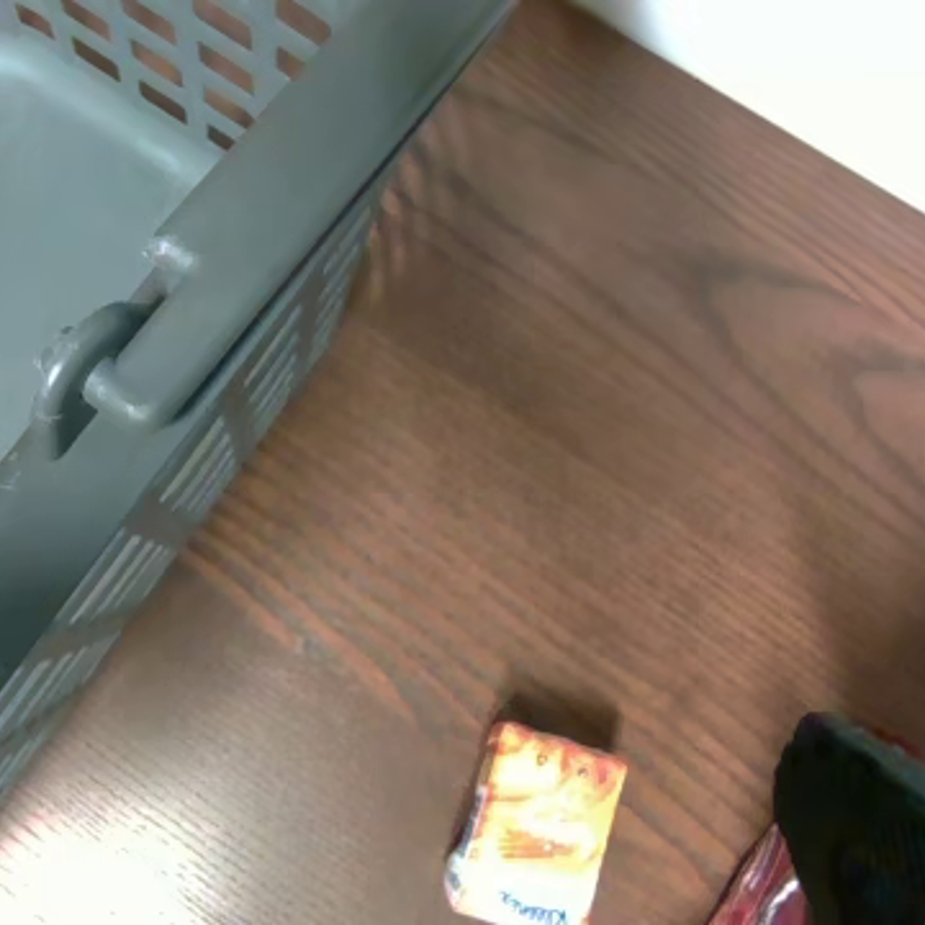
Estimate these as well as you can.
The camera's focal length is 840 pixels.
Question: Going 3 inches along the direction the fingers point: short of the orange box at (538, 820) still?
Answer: Yes

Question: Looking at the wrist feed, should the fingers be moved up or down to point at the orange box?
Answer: Down

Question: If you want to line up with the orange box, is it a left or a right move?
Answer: Right

